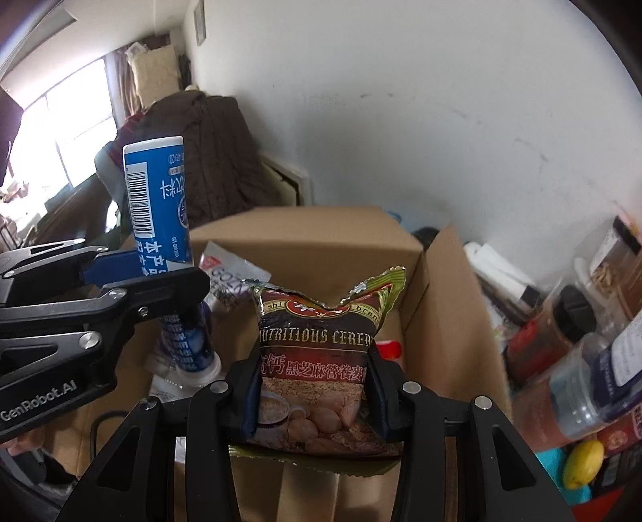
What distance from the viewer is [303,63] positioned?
1.485ft

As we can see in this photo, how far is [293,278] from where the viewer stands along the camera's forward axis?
8.69 inches

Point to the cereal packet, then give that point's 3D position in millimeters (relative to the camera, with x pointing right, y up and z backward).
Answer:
(321, 353), at (2, -27, -81)

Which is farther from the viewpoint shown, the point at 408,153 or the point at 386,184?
the point at 386,184

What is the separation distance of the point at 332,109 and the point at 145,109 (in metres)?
0.535

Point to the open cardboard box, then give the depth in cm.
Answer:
[405, 249], 18.4 cm

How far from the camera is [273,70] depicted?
1.871 feet

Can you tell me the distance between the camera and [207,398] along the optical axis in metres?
0.067

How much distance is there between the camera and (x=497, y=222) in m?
0.281

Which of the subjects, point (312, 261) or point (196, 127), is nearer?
point (312, 261)

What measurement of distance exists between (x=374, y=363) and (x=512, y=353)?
0.749ft

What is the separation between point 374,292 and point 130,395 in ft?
0.667

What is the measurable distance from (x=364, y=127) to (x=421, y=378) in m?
0.453

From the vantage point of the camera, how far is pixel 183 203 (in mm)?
95

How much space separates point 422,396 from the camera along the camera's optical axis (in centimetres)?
6.8

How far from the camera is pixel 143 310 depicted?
7.7cm

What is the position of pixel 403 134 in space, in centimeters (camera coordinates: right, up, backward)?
(14.8, 24.1, -35.8)

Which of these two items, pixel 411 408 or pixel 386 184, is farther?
pixel 386 184

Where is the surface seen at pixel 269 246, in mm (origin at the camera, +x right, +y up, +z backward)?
(-38, 23, -197)
